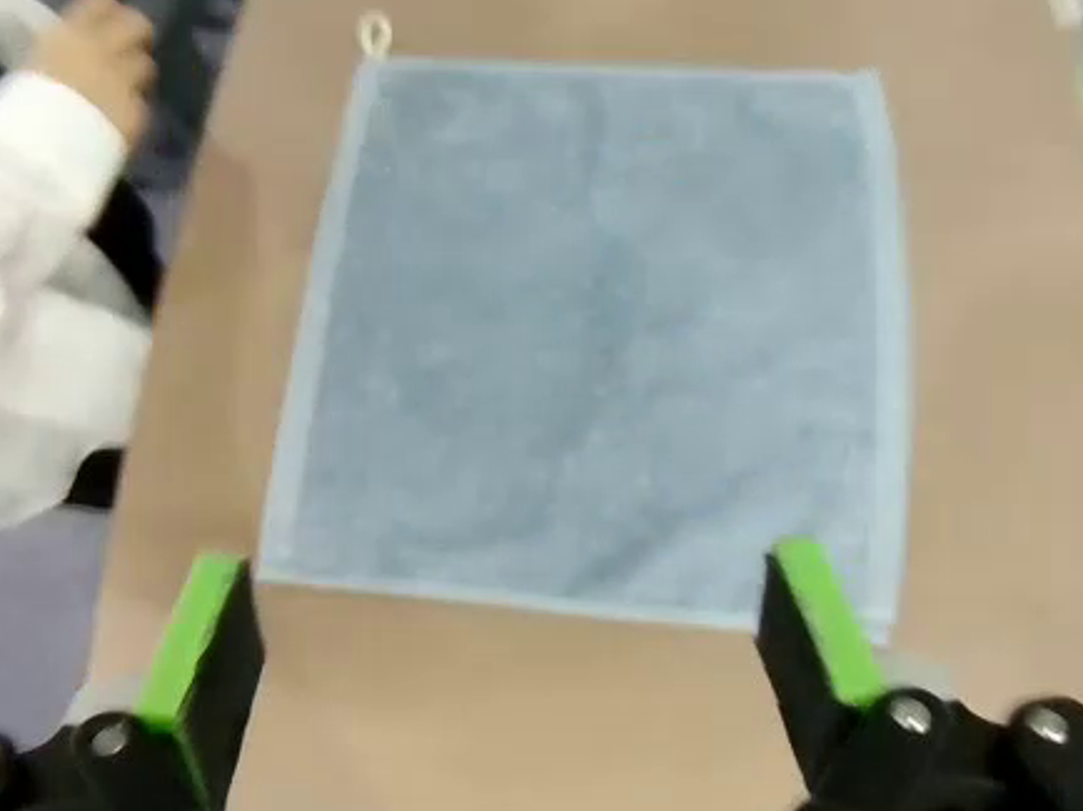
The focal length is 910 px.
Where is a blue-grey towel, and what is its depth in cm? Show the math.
Position in the image: (597, 368)
Edges: (303, 312), (903, 357)
Span in the image = sqrt((903 - 303)**2 + (357 - 312)**2) = 602 px
True span ~ 34.9 cm
Distance from the camera = focal length * true span / span in the image = 910 * 34.9 / 602 = 52.8 cm
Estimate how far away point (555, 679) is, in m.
0.442
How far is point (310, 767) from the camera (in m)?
0.443
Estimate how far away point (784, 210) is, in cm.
51.5
